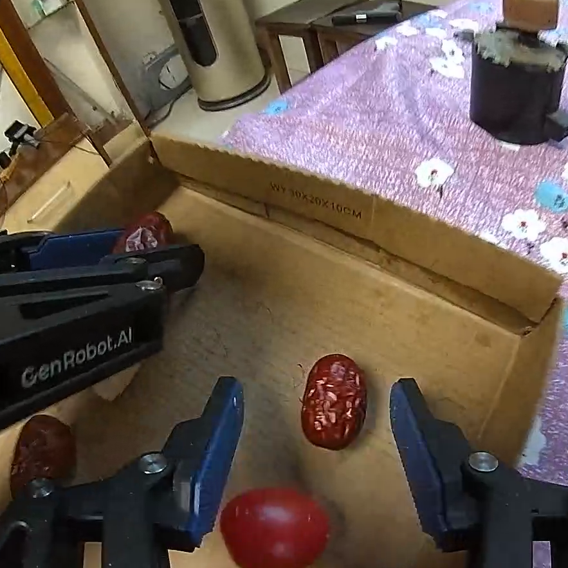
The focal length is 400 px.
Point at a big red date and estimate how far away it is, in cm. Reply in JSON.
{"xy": [334, 410], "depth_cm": 12.0}
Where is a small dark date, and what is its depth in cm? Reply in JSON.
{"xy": [44, 450], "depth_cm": 11.6}
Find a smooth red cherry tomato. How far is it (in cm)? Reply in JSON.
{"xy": [273, 529], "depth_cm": 9.5}
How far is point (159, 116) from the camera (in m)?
1.815
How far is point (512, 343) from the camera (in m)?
0.138
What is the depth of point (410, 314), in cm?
15.2
